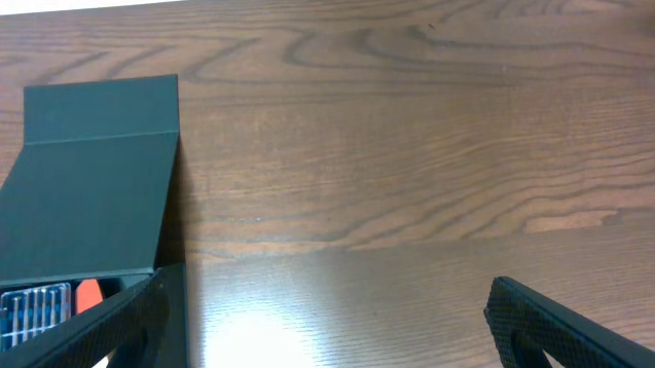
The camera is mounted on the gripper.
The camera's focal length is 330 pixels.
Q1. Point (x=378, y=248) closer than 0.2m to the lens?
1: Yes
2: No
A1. 2

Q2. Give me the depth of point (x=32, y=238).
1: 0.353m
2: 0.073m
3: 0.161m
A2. 1

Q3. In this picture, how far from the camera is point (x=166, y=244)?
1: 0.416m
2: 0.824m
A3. 1

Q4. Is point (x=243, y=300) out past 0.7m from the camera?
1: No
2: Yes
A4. 1

